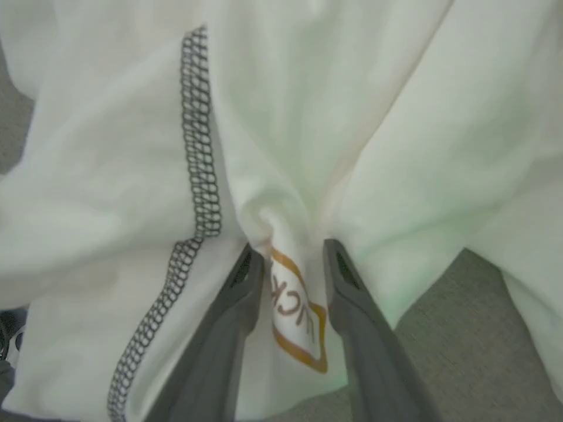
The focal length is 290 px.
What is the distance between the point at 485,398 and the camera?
118 millimetres

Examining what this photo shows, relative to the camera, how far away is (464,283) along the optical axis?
0.113 metres

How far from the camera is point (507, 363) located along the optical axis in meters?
0.115

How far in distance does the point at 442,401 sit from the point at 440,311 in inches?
1.62

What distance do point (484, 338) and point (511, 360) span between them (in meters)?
0.016

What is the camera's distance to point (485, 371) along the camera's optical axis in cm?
11.7

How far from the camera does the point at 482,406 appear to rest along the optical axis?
119mm

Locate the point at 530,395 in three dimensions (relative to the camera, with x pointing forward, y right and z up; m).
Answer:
(0.117, 0.108, -0.080)

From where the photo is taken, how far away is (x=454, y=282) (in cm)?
11.3

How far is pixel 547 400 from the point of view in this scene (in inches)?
4.59

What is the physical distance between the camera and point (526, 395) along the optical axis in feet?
0.383

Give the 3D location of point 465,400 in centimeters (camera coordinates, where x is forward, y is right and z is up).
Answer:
(11.9, 7.9, -8.2)

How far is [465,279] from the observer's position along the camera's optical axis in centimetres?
11.3

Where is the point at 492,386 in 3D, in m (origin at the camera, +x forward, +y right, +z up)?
(0.117, 0.090, -0.075)
